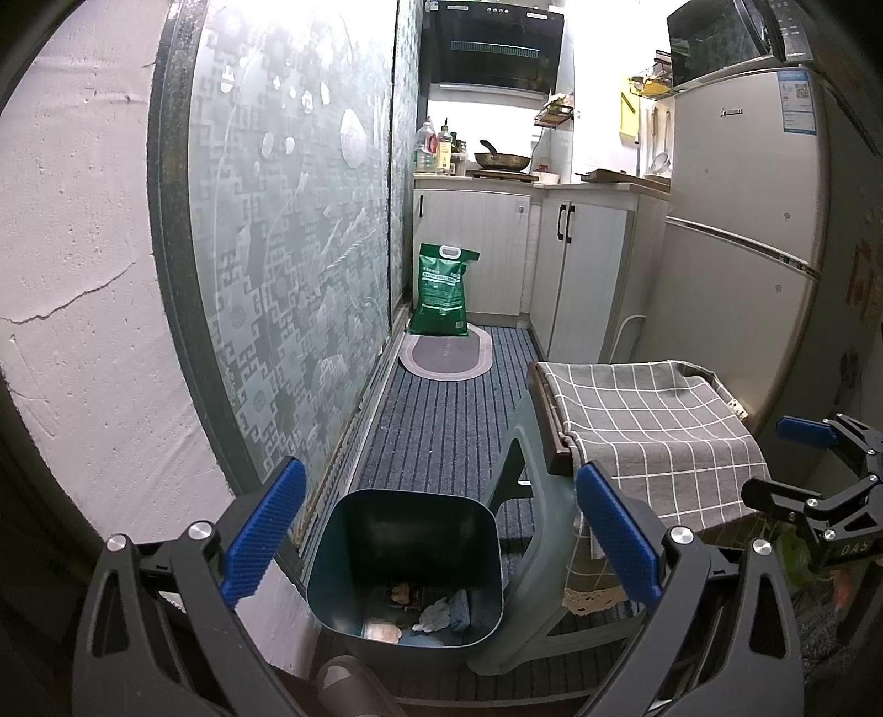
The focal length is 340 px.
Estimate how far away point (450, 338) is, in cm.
155.8
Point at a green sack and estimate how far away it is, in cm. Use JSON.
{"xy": [440, 315], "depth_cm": 153.2}
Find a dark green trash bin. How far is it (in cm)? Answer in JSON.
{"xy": [381, 539], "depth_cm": 48.4}
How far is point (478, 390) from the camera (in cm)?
120.1
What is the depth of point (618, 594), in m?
0.249
